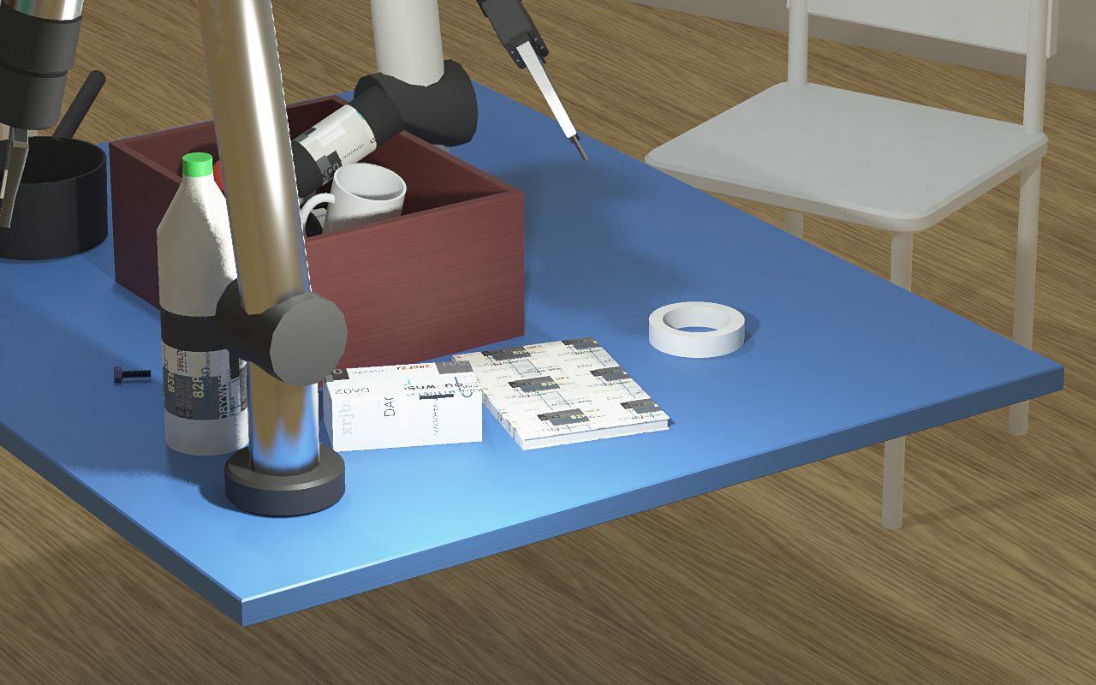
What depth does the camera see the pot at (59, 190) at? Use centimeters. Digits only.

443

The bottle at (344, 138) is how far from the camera? Use centimeters. Digits only.

423

How far away from the viewer does the book at (562, 394) sit? Use centimeters. Digits only.

405

What's the camera depth reading for the point at (482, 274)? Use centimeters. Digits only.

418

which one is more distant the point at (503, 257) or the point at (115, 16)

point at (115, 16)

Is the point at (531, 59) more distant from the camera than 220 cm?

yes

Depth to the point at (442, 344), please. Use centimeters. Digits only.

418

Tell me the distance from the camera to the point at (433, 643). Use centimeters. Digits only.

489

